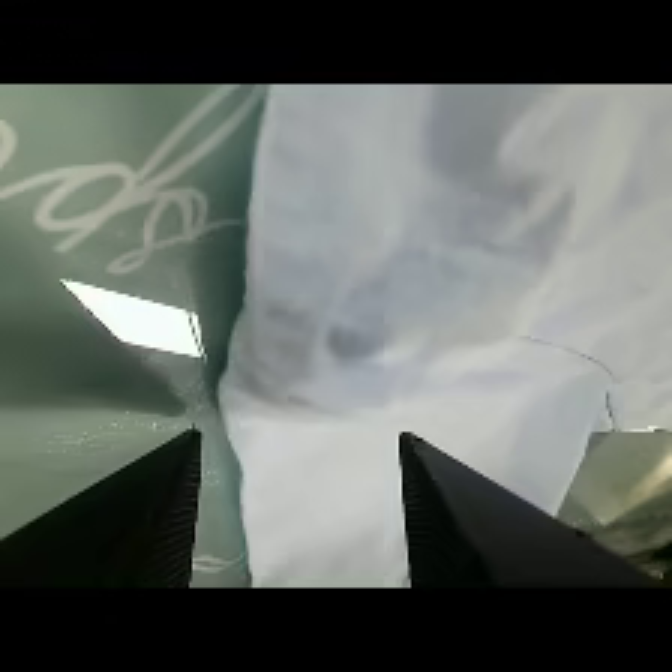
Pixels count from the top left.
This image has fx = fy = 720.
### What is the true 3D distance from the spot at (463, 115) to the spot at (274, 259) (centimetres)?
5.5

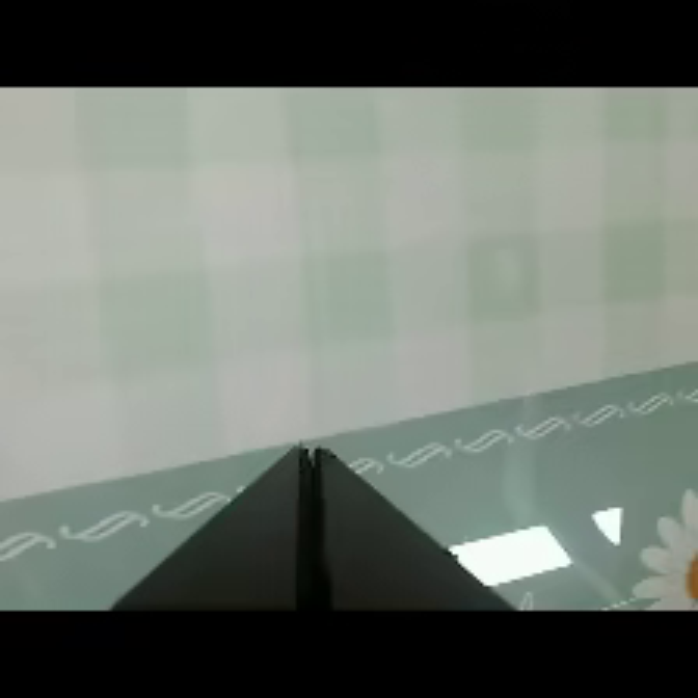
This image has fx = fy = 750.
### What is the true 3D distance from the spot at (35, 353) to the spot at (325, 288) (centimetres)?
11.3

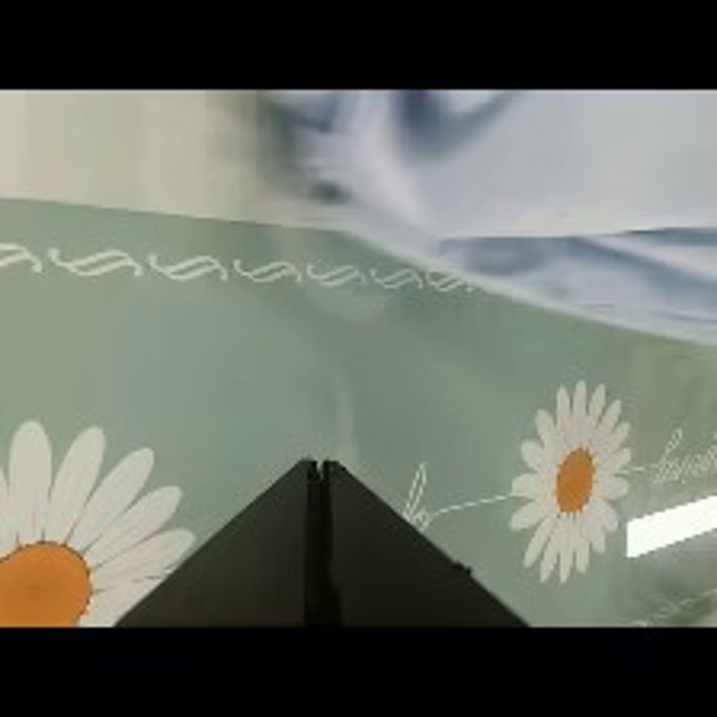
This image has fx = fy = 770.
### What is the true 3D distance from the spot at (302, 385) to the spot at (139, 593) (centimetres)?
10.3

